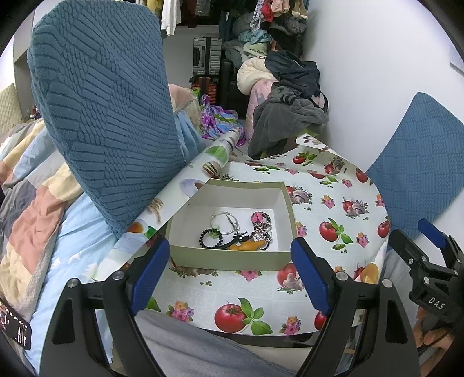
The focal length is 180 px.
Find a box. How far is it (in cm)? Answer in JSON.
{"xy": [239, 198], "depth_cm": 44.5}
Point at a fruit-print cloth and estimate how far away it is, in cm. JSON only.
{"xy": [339, 210], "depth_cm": 51.1}
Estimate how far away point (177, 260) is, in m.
0.336
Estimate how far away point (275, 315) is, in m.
0.308
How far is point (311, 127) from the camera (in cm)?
80.4
